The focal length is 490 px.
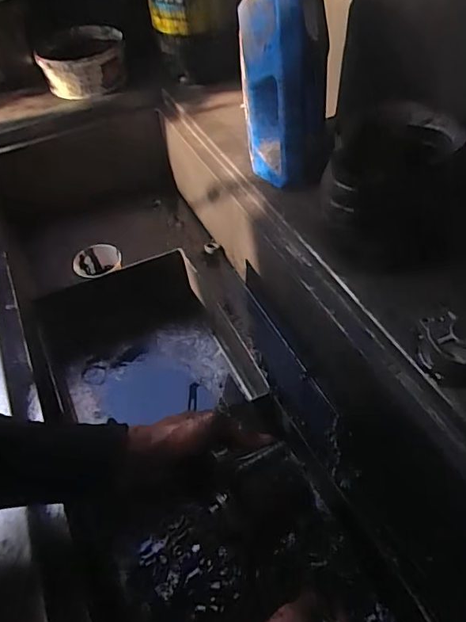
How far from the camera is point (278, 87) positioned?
67.3cm

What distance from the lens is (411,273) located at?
63.9 cm

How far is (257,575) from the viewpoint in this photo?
59.7cm

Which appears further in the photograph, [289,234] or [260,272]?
[260,272]

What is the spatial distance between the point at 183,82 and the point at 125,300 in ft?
1.851

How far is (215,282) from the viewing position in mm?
996

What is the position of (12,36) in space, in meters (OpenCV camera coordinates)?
(-0.490, -0.608, 1.049)

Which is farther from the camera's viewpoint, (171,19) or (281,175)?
(171,19)

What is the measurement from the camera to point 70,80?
3.416 ft

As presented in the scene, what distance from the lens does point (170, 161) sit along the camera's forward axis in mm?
1134

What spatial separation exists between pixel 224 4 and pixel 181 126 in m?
0.242

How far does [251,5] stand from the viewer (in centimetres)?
68.9

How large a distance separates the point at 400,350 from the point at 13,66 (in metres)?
1.023

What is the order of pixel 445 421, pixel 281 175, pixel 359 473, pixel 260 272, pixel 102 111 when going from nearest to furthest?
pixel 445 421
pixel 359 473
pixel 281 175
pixel 260 272
pixel 102 111

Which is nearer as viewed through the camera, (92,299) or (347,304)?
(347,304)

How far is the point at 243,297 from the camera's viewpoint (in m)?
0.963

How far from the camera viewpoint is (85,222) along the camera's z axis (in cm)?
112.3

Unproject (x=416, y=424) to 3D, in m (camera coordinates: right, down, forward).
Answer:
(0.215, 0.132, 0.587)

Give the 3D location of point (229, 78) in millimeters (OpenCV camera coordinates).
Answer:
(-9, -492, 1023)

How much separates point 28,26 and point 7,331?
82.8 centimetres

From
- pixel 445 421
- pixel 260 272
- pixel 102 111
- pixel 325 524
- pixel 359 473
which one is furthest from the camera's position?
pixel 102 111

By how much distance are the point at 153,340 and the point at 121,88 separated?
593 millimetres

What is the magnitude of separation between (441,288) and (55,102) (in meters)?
0.919
